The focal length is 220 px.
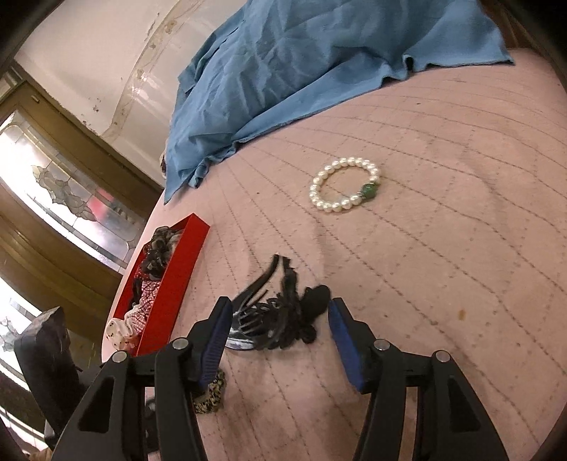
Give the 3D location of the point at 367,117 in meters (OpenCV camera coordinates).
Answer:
(0.109, -0.158, 0.220)

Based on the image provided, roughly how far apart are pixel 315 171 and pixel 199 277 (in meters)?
0.191

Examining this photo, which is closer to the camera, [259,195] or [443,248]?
[443,248]

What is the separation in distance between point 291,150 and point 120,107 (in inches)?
46.36

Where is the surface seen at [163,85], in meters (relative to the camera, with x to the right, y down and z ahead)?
(-0.522, -0.713, 0.673)

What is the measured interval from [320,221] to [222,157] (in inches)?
17.13

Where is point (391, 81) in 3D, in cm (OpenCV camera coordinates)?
(17.4, -25.5, 23.4)

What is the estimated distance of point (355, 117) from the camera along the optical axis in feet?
0.779

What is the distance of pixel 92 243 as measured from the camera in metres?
0.834

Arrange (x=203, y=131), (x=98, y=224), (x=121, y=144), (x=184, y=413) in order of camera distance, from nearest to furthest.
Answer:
(x=184, y=413) → (x=203, y=131) → (x=98, y=224) → (x=121, y=144)

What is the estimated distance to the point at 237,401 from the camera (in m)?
0.131

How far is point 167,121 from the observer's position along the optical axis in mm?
854

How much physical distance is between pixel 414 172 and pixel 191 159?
22.89 inches

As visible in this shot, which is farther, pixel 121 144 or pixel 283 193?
pixel 121 144

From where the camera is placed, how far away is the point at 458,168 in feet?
0.376

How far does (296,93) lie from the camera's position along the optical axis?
348 mm

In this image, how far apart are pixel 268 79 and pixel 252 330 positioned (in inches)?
17.12

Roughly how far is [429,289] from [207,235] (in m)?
0.291

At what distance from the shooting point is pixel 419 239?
11.8 cm

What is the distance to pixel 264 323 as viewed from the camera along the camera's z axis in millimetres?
133

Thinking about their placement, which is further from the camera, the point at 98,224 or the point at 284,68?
the point at 98,224

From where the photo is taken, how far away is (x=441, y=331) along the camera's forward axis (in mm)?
82

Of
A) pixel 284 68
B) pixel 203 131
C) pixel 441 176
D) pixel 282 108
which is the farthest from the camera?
pixel 203 131
